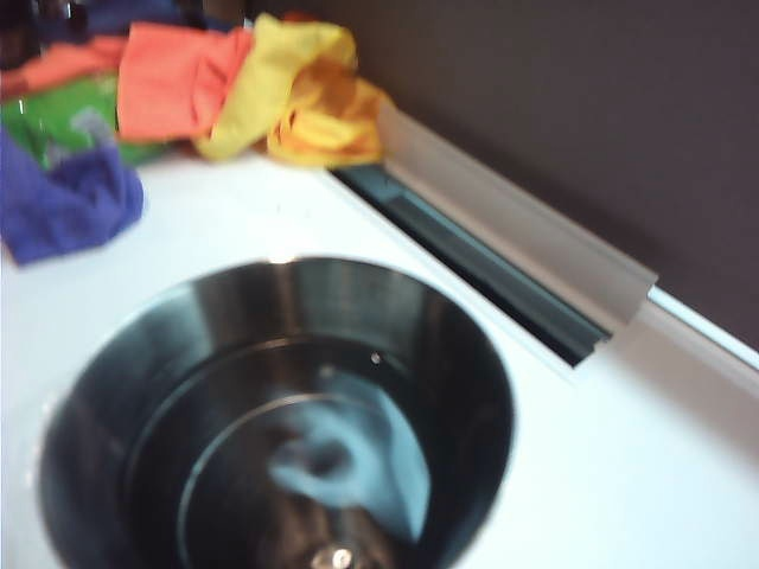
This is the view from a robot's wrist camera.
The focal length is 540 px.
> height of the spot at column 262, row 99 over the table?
0.067 m
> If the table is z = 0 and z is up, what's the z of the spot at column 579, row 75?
0.168 m
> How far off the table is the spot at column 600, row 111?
0.148 m
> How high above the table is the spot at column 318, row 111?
0.038 m
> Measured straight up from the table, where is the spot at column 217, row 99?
0.054 m
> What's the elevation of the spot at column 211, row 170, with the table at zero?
0.000 m
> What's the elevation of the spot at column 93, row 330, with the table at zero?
0.000 m
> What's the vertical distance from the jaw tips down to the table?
0.238 m
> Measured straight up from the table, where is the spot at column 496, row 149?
0.066 m
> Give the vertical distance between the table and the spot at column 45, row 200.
0.047 m
